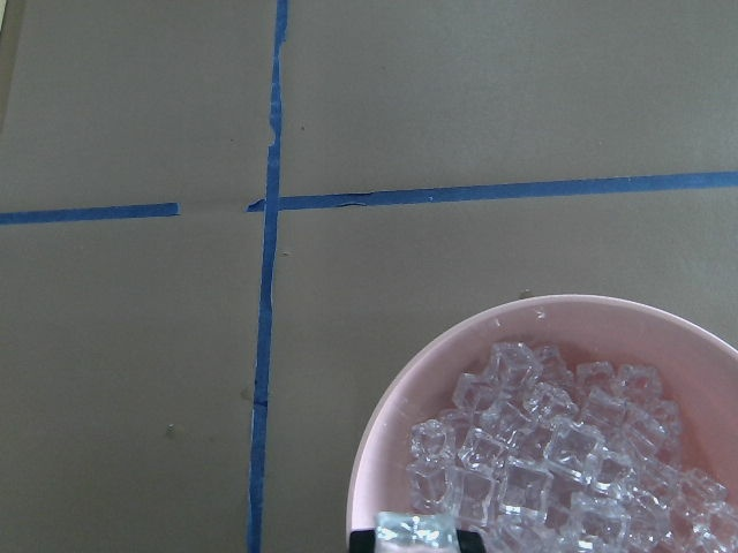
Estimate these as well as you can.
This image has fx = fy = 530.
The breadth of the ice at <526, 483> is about 0.023 meters.
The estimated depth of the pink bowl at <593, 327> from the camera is 0.267 meters.
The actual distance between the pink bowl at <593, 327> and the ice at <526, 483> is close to 0.088 meters.
